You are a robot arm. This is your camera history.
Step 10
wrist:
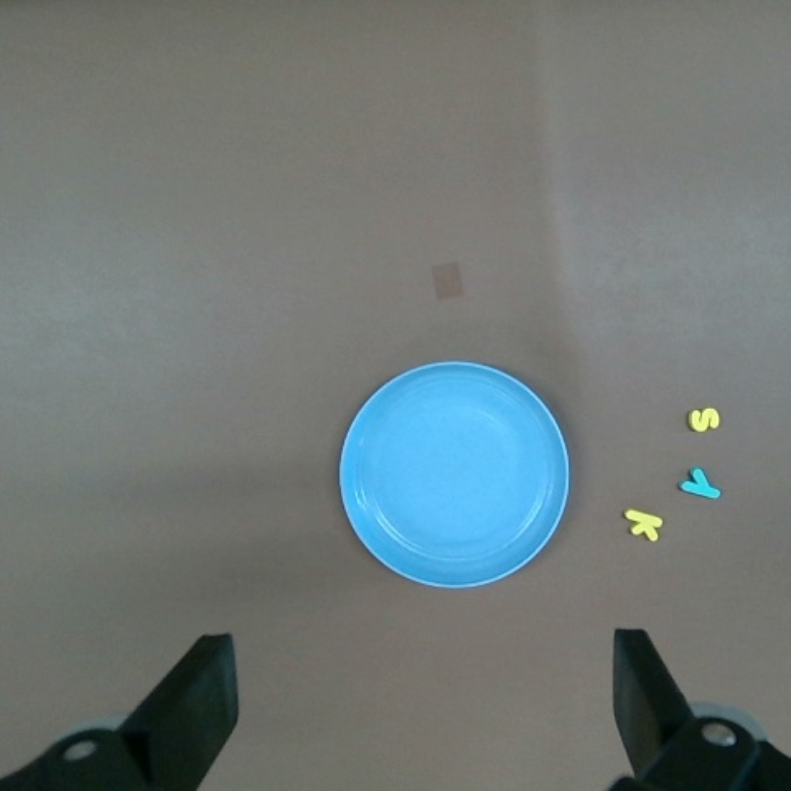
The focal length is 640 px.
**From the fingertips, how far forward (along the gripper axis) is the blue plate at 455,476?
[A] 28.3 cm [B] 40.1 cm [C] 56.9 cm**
B

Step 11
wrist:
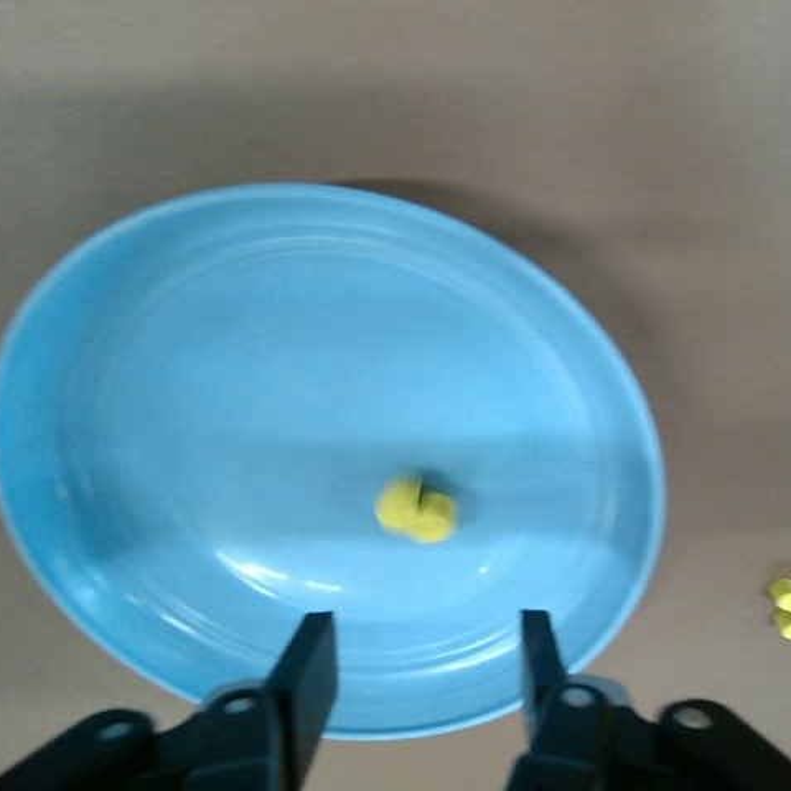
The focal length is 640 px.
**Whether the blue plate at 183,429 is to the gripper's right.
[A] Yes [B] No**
B

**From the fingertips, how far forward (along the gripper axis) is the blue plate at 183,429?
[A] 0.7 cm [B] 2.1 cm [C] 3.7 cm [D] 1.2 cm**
C

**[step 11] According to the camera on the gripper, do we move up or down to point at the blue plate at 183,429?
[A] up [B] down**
A

